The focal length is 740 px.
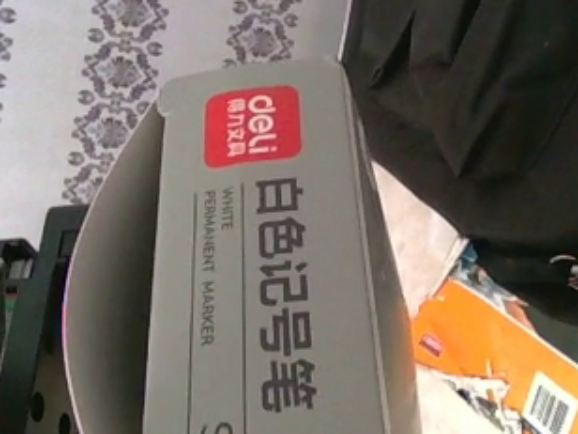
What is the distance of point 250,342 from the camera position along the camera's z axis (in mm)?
101

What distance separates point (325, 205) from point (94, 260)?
3.6cm

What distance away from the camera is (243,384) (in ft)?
0.322

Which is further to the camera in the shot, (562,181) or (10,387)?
(562,181)

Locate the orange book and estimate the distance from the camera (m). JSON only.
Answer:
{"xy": [532, 384], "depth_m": 0.403}

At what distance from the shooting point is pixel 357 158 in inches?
4.55

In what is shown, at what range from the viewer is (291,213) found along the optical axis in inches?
4.34

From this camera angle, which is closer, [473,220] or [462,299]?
[473,220]

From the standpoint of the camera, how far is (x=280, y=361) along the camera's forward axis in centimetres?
9.9

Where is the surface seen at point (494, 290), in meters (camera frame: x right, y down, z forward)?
(0.126, 0.045, 0.445)

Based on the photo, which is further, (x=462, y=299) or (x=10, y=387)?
(x=462, y=299)

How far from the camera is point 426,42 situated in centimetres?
35.0

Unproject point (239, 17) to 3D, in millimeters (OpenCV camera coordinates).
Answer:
(-50, -203, 758)

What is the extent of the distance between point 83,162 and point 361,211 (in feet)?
2.162

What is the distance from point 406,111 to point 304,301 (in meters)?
0.288

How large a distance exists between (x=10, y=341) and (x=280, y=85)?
3.74 inches

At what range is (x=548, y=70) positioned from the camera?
266mm

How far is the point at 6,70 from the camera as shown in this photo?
69.7 cm
